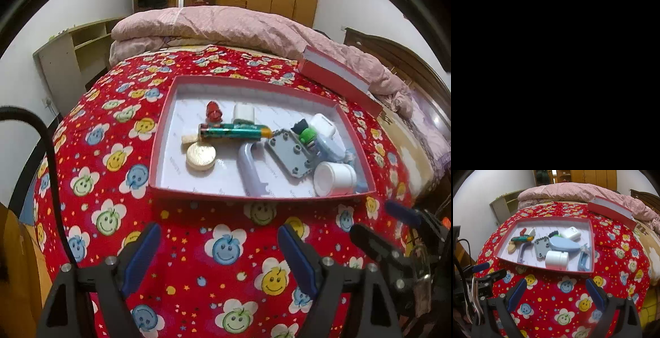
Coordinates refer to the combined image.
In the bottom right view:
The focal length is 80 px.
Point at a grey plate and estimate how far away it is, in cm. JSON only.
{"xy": [541, 246], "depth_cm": 21.4}
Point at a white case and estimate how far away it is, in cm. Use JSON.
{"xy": [571, 233], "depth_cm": 20.4}
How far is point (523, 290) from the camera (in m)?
0.10
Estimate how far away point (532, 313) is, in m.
0.14
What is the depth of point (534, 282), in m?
0.17
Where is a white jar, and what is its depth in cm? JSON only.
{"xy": [556, 259], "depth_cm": 15.1}
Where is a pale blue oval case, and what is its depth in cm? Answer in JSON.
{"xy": [564, 245], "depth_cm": 17.3}
